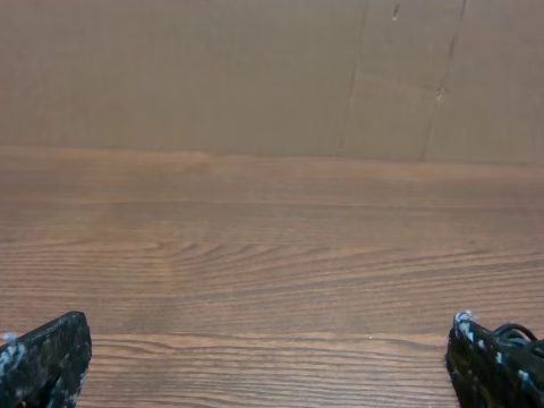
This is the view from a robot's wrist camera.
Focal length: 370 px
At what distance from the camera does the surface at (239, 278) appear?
35.6 centimeters

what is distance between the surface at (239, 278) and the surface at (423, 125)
43.3 centimeters

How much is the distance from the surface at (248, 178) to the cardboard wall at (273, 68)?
17.2 centimeters

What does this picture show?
A bare wooden surface with a plain brown panel behind it, and two dark gripper fingertips at the lower corners.

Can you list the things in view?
A wood-grain surface, a brown cardboard-like panel, and two dark gripper fingers with pale, worn patches.

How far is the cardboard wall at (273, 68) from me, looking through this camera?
55.6 centimeters

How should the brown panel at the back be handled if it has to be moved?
Gently, without bending or creasing it.

